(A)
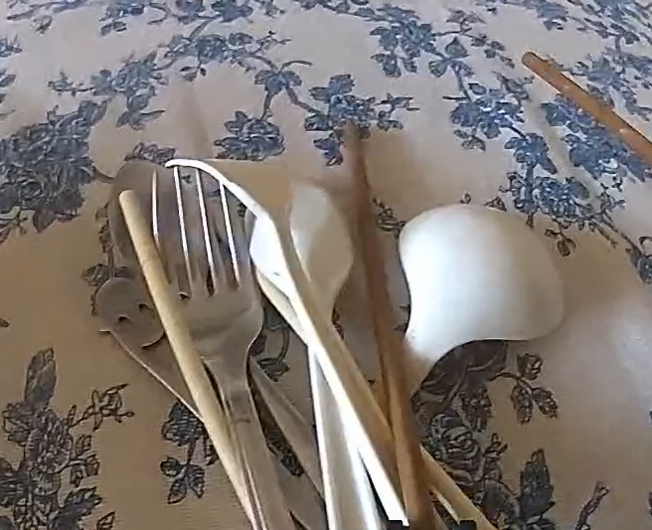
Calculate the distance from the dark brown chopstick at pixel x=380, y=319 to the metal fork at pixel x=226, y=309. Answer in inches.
Measured in 3D, the distance from the dark brown chopstick at pixel x=380, y=319 to the metal fork at pixel x=226, y=309 is 1.7 inches.
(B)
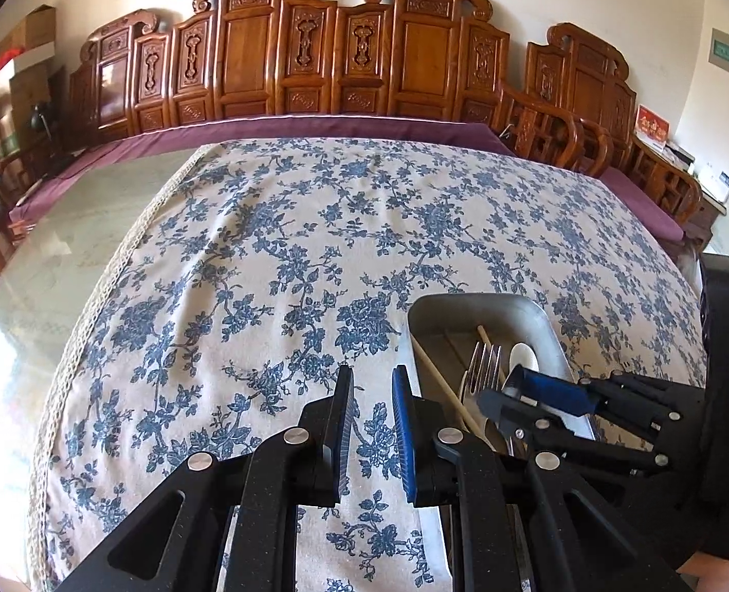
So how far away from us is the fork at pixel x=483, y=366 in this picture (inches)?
The fork at pixel x=483, y=366 appears at a camera distance of 9.0 inches.
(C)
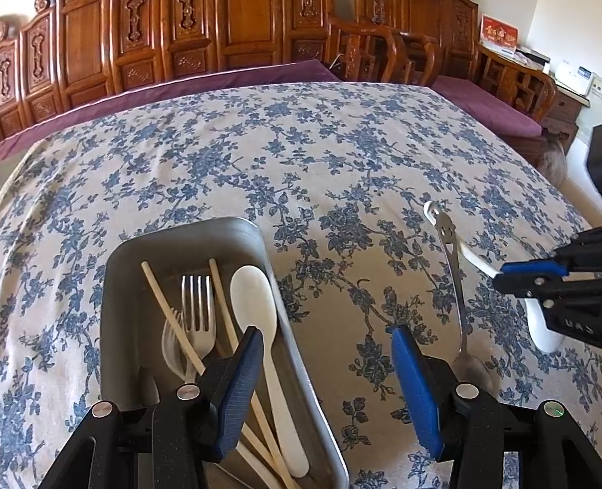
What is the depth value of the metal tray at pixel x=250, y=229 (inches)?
Looking through the camera, the metal tray at pixel x=250, y=229 is about 9.0 inches away.
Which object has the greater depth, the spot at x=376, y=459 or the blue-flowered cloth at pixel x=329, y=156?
Checking the spot at x=376, y=459 against the blue-flowered cloth at pixel x=329, y=156, the farther from the camera turns out to be the blue-flowered cloth at pixel x=329, y=156.
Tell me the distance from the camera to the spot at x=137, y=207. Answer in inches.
Relative to the camera, the spot at x=137, y=207 sits at a depth of 12.6 inches.
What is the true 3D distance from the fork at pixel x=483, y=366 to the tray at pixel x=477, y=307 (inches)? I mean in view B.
The estimated distance from the tray at pixel x=477, y=307 to the fork at pixel x=483, y=366 is 2.0 inches.
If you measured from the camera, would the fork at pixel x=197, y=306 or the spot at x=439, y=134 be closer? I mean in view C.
From the camera's viewpoint, the closer of the fork at pixel x=197, y=306 and the spot at x=439, y=134 is the fork at pixel x=197, y=306.
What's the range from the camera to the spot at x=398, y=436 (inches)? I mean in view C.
The camera sees the spot at x=398, y=436 at a depth of 6.7 inches.
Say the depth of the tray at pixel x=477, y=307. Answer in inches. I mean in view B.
From the look of it, the tray at pixel x=477, y=307 is 9.8 inches from the camera.
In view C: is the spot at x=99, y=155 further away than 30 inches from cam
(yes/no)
no
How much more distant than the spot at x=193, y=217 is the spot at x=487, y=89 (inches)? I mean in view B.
The additional distance from the camera to the spot at x=487, y=89, beyond the spot at x=193, y=217, is 25.3 inches.
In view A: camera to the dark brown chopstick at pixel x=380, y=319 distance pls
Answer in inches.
Measured from the camera, the dark brown chopstick at pixel x=380, y=319 is 6.7 inches away.
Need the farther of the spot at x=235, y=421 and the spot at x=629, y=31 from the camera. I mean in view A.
Between the spot at x=235, y=421 and the spot at x=629, y=31, the greater distance from the camera belongs to the spot at x=629, y=31.
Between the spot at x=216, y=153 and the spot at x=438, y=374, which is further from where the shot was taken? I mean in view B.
Comparing how far the spot at x=438, y=374 and the spot at x=216, y=153 are from the camera, the farther is the spot at x=216, y=153.
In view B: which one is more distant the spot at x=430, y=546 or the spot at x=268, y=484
Between the spot at x=430, y=546 and the spot at x=268, y=484, the more distant from the lens is the spot at x=430, y=546.
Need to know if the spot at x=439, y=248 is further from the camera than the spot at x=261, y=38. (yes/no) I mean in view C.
no
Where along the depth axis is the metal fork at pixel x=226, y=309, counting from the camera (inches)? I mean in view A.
The distance between the lens and the metal fork at pixel x=226, y=309 is 6.7 inches.
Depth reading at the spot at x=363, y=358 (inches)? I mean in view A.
Measured from the camera, the spot at x=363, y=358 is 6.5 inches away.
